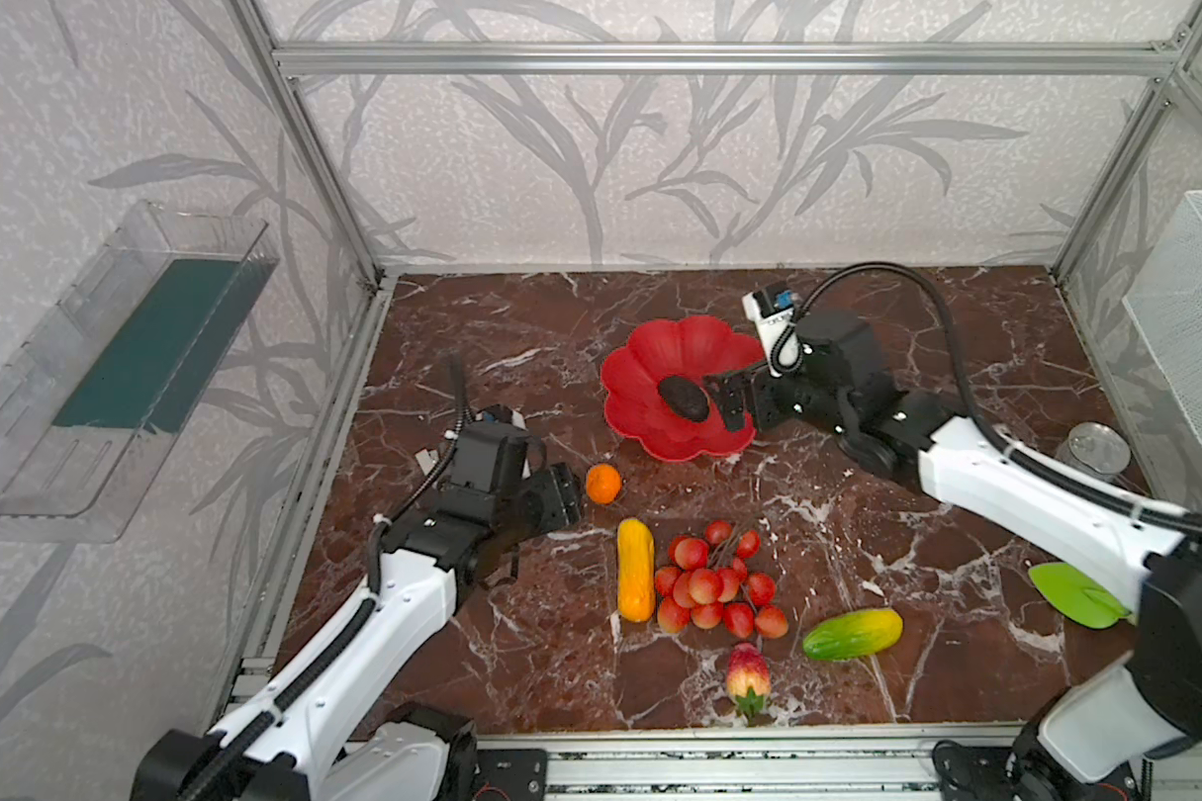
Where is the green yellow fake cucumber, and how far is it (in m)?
(851, 633), 0.819 m
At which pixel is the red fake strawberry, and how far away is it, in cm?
(748, 678), 78.3 cm
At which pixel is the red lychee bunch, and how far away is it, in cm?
(708, 583), 81.1 cm
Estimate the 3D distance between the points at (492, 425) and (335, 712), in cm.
28.7
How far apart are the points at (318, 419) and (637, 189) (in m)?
0.605
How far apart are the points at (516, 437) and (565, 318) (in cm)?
52.0
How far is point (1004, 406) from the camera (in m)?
1.069
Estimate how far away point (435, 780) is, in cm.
63.3
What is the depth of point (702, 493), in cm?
97.7
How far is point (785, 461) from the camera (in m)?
1.007
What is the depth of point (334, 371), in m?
1.168
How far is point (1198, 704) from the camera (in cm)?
45.0
